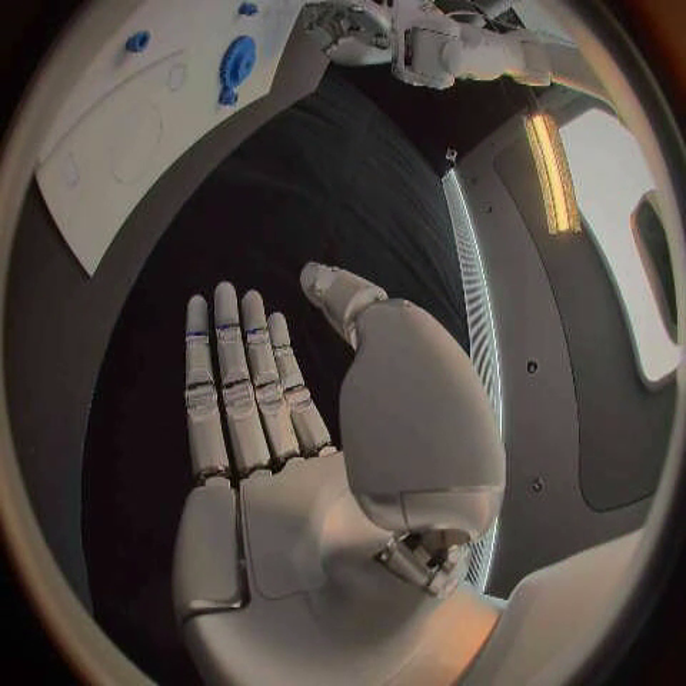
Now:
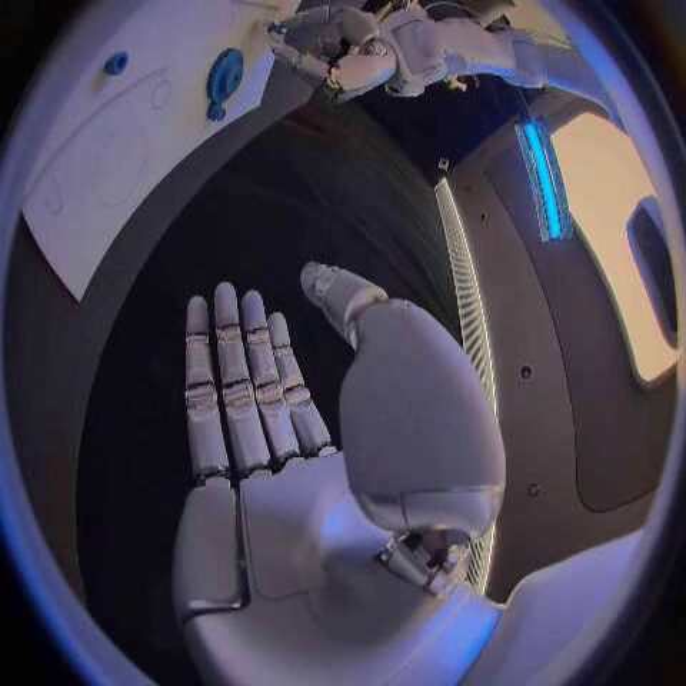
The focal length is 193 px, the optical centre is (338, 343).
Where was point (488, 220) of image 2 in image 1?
[495, 213]
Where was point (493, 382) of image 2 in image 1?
[499, 376]
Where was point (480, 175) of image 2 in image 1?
[488, 167]
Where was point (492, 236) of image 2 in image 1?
[499, 229]
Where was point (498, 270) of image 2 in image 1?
[505, 264]
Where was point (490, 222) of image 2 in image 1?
[498, 215]
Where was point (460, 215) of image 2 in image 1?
[468, 207]
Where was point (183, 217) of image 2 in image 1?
[194, 203]
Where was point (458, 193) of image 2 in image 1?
[465, 185]
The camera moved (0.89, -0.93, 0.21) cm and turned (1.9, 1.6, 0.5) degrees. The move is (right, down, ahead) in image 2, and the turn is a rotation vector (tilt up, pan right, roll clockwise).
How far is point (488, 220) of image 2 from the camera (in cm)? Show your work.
Match in image 1: (495, 213)
Lens distortion: too large to triangulate
Depth by eye ≈ 163.9 cm
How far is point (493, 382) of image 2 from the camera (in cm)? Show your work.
Match in image 1: (499, 376)
Lens distortion: too large to triangulate
Depth by eye ≈ 132.2 cm
